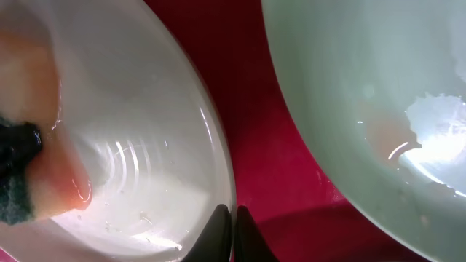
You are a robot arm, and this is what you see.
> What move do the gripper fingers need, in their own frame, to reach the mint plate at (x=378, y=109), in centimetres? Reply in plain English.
For the tool tip to get to the mint plate at (x=378, y=109), move it 4.9 cm right, 4.5 cm up and 0.1 cm forward.
